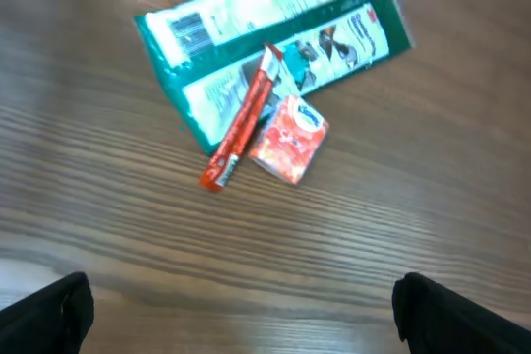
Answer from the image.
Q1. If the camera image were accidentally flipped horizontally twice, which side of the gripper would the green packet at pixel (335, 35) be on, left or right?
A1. right

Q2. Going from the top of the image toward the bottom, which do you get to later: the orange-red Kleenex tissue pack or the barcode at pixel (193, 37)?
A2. the orange-red Kleenex tissue pack

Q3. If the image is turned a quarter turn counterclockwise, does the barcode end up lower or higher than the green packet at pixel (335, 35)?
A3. lower

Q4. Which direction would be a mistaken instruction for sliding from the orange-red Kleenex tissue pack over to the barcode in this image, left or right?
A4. right

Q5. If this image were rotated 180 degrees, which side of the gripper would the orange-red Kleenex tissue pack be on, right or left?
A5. left

